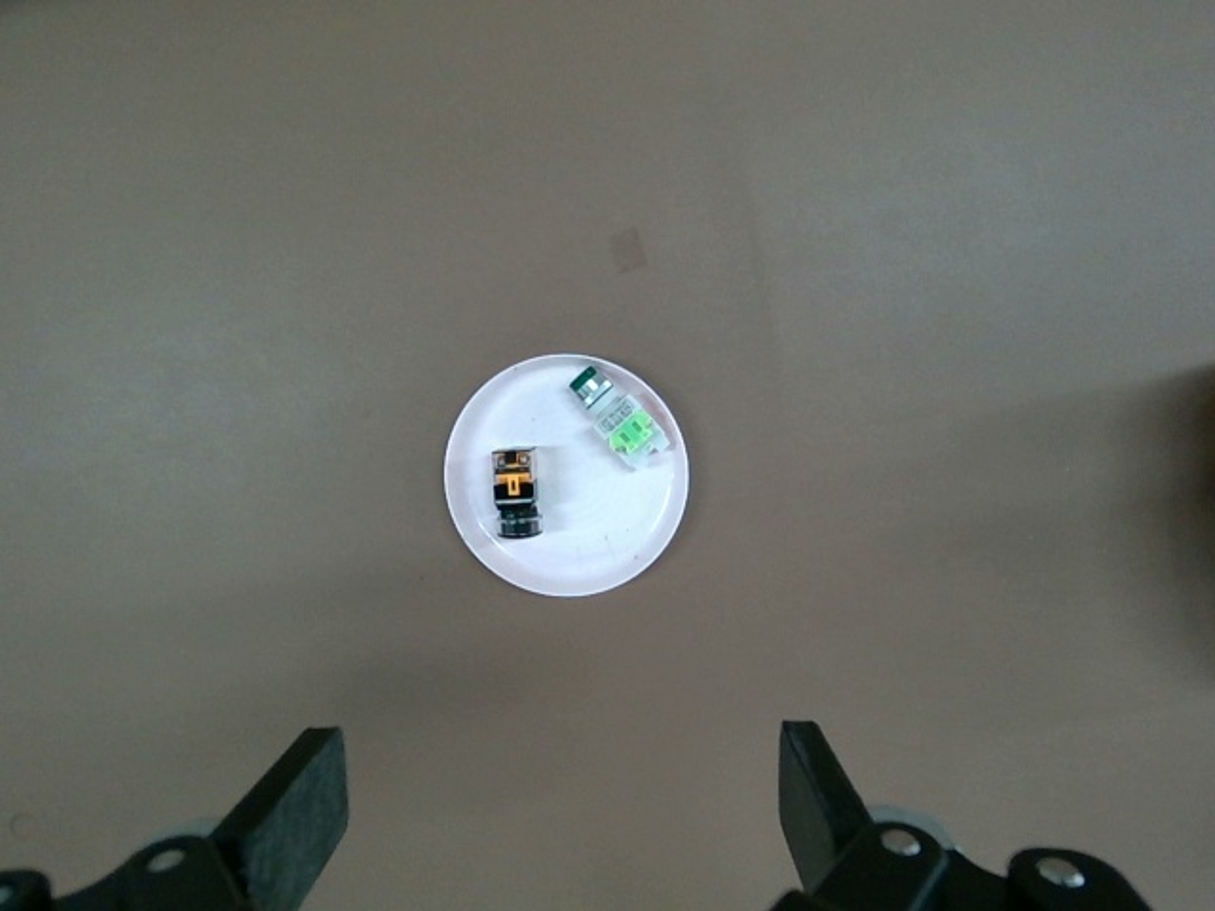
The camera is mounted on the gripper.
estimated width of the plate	18.7 cm
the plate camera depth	57.7 cm
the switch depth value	54.3 cm
